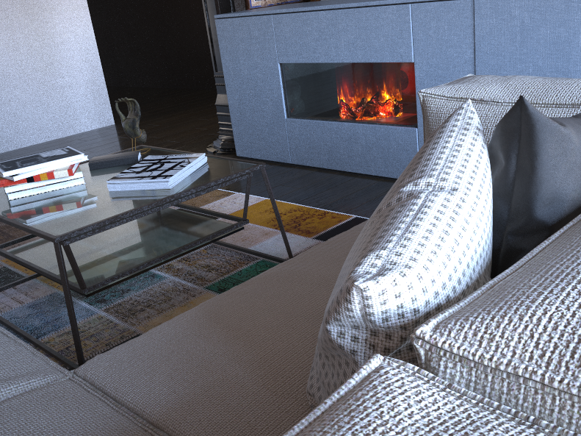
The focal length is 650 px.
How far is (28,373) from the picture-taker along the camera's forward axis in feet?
3.79

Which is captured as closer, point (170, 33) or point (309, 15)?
point (309, 15)

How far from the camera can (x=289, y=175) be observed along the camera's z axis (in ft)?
11.6

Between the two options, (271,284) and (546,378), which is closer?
(546,378)

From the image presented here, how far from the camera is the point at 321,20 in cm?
323

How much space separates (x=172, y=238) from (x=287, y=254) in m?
0.46

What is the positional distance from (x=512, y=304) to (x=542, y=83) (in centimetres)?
119

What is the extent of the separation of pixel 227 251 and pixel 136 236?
41cm

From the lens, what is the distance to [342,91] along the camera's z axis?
10.8 feet

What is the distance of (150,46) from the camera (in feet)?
25.2

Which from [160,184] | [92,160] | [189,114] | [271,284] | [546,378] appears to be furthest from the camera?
[189,114]

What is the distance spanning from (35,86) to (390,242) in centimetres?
517

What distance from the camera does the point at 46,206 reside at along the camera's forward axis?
2042mm

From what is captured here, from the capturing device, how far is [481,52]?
2.67 meters

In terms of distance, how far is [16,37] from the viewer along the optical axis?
5118 mm

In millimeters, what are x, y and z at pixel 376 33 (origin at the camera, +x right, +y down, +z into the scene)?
(395, -844, 3011)

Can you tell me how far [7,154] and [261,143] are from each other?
236 centimetres

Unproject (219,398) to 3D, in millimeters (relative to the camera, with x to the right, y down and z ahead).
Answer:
(-108, 275, 991)

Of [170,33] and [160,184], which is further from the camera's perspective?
[170,33]

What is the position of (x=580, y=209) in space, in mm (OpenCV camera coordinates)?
(418, -13, 925)

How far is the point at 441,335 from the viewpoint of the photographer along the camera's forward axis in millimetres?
578

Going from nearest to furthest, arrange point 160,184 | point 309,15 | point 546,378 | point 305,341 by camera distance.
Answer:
point 546,378
point 305,341
point 160,184
point 309,15

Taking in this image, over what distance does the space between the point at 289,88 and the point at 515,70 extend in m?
1.33
